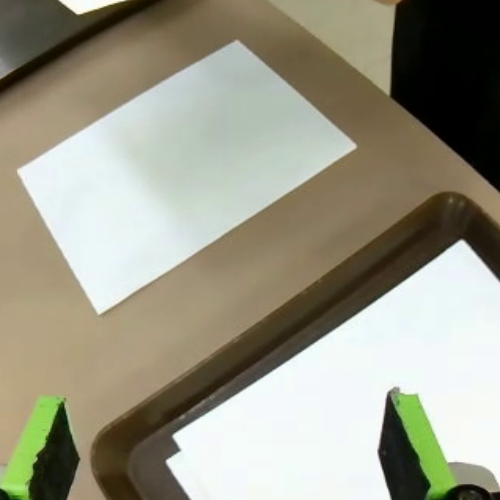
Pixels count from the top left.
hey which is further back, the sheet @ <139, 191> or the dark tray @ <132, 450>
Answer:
The sheet
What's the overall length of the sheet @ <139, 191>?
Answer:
29 cm
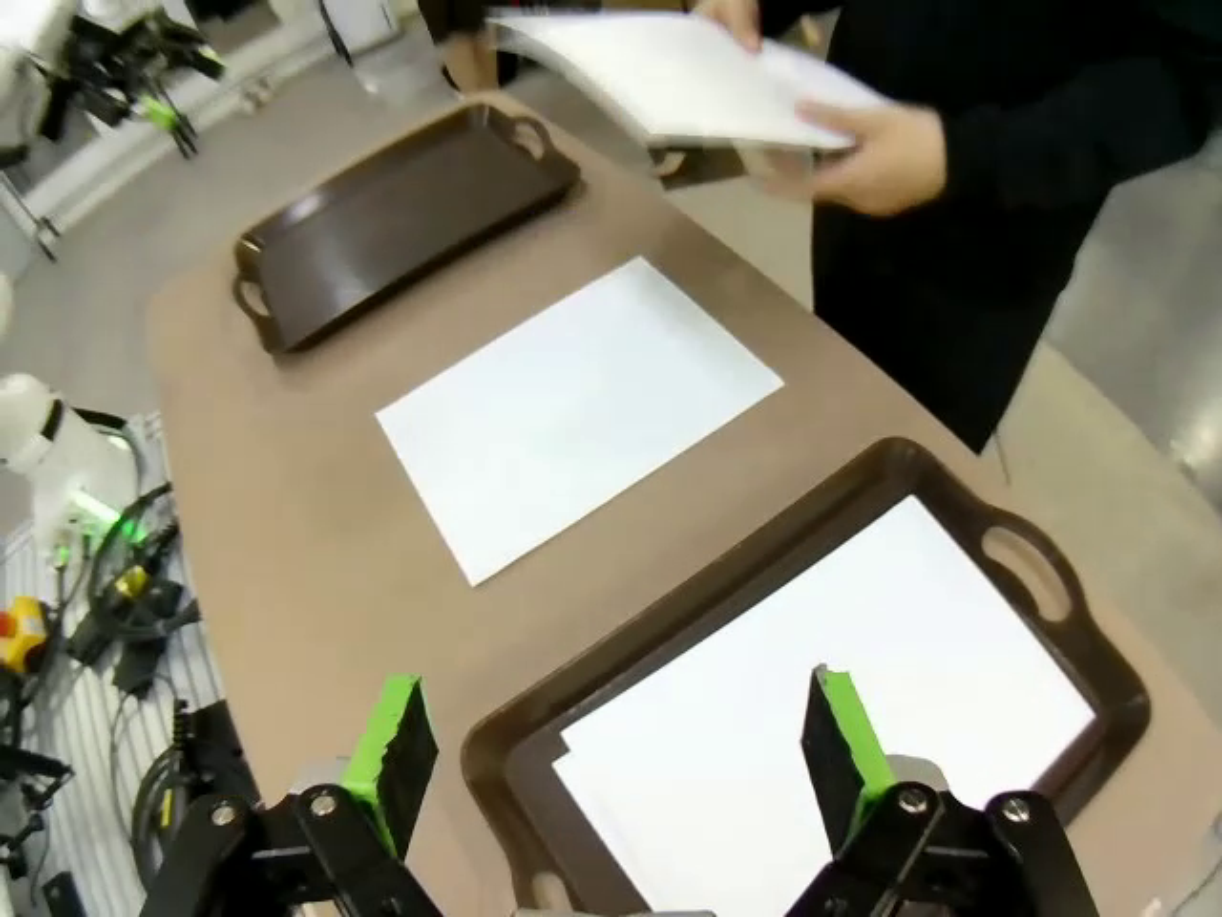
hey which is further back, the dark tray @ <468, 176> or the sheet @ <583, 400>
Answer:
The dark tray
